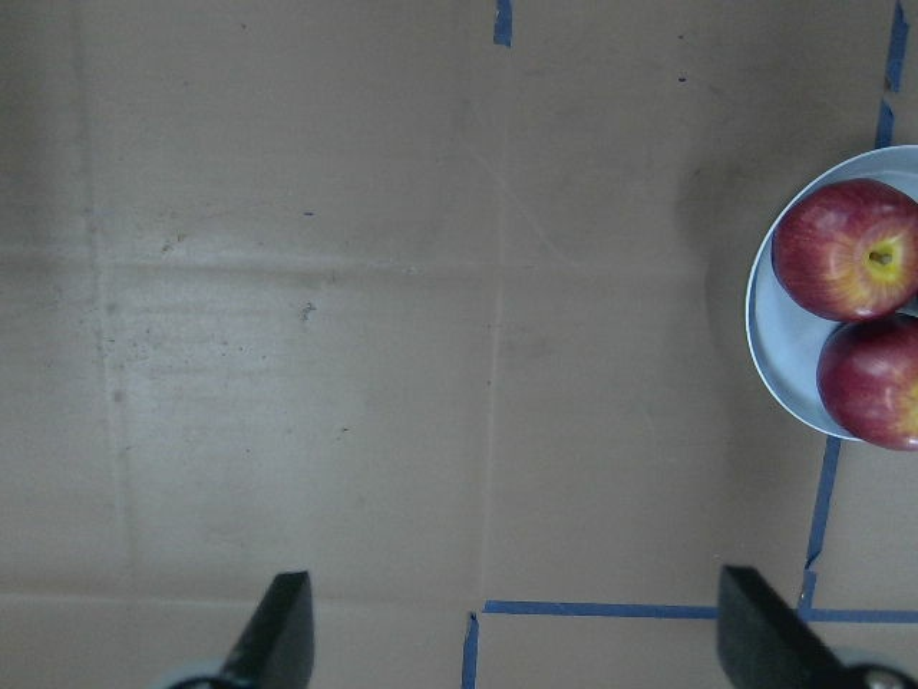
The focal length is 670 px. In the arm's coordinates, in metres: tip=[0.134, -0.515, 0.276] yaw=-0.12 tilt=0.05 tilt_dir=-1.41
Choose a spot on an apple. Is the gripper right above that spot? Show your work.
Apple: at (846, 243)
Spot straight below the gripper: (477, 370)
Error right in the picture ~ 0.194 m
Error up in the picture ~ 0.077 m
Picture right, in the arm's axes = (cos(yaw), sin(yaw)) = (cos(-0.12), sin(-0.12)) = (0.993, -0.120)
Picture up, in the arm's axes = (-sin(yaw), cos(yaw)) = (0.120, 0.993)
Move = error right * picture right + error up * picture up = 0.194 * (0.993, -0.120) + 0.077 * (0.120, 0.993) = (0.202, 0.053) m
New position = tip + move = (0.134, -0.515) + (0.202, 0.053) = (0.336, -0.462) m
Length of the move = sqrt(0.202**2 + 0.053**2) = 0.209 m
Lined up (within 0.02 m)? 0.209 >= 0.02, so no
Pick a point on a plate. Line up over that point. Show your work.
Plate: at (785, 336)
Spot straight below the gripper: (477, 370)
Error right in the picture ~ 0.196 m
Error up in the picture ~ 0.018 m
Picture right, in the arm's axes = (cos(yaw), sin(yaw)) = (cos(-0.12), sin(-0.12)) = (0.993, -0.120)
Picture up, in the arm's axes = (-sin(yaw), cos(yaw)) = (0.120, 0.993)
Move = error right * picture right + error up * picture up = 0.196 * (0.993, -0.120) + 0.018 * (0.120, 0.993) = (0.197, -0.006) m
New position = tip + move = (0.134, -0.515) + (0.197, -0.006) = (0.331, -0.521) m
Length of the move = sqrt(0.197**2 + (-0.006)**2) = 0.197 m
Lined up to begin with (within 0.02 m)? 0.197 >= 0.02, so no
